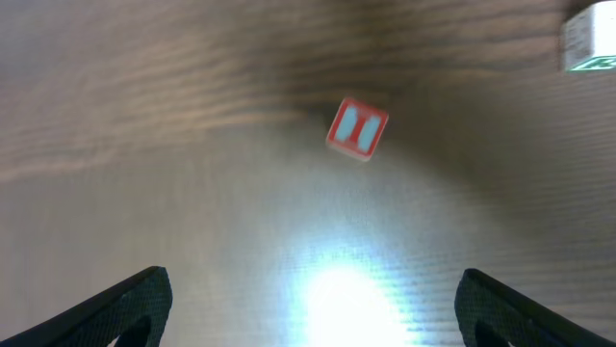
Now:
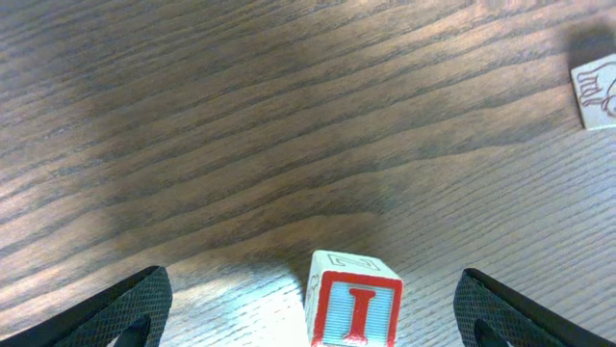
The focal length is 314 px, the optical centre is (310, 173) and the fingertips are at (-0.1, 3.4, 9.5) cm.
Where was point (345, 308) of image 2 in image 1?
[350, 123]
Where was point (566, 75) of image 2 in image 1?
[557, 29]
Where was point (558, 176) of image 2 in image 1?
[530, 101]
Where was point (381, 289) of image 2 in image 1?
[374, 116]
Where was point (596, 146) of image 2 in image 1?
[567, 86]
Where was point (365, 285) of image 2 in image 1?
[365, 112]
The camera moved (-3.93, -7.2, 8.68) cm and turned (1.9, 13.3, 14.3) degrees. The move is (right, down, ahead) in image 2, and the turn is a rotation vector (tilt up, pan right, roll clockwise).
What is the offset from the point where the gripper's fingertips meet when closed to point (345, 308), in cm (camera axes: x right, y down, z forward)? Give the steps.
Match in image 1: (350, 123)
Lens distortion: small
Corrected for the turn = (350, 123) rotated by (-1.9, -13.3, -14.3) degrees = (265, 134)
Shift in y = 134 - 308 = -174 px
Pixels from centre = 134 - 173 = -39 px
Depth = (focal length * move down - pixels from centre * move ahead) / shift = (314 * (-7.2) - (-39) * 8.68) / (-174) = (-2260.8 - (-338.52)) / (-174) = -1922.28 / (-174) = 11.0 cm
Right of the camera = (x - centre x) * depth / focal length = (345 - 310) * 11.0 / 314 = 1.2 cm
Down from the camera = (y - centre y) * depth / focal length = (308 - 173) * 11.0 / 314 = 4.7 cm
Offset = (right, down, depth) - fingertips = (1.2, 4.7, 11.0) - (-0.1, 3.4, 9.5) = (1.3, 1.3, 1.5) cm
Would closing now pinch that exact spot? no
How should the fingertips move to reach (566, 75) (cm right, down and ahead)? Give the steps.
Match in image 1: (557, 29)
Lens distortion: small
Corrected for the turn = (557, 29) rotated by (-1.9, -13.3, -14.3) degrees = (420, 18)
Shift in x = 420 - 566 = -146 px
Pixels from centre = 420 - 310 = 110 px
Depth = (focal length * move right - pixels from centre * move ahead) / shift = (314 * (-3.93) - 110 * 8.68) / (-146) = (-1234.02 - 954.8) / (-146) = -2188.82 / (-146) = 15.0 cm
Right of the camera ~ 12.4 cm
Down from the camera ~ -4.7 cm
Offset = (right, down, depth) - fingertips = (12.4, -4.7, 15.0) - (-0.1, 3.4, 9.5) = (12.5, -8.1, 5.5) cm
Would closing now pinch that exact spot? no
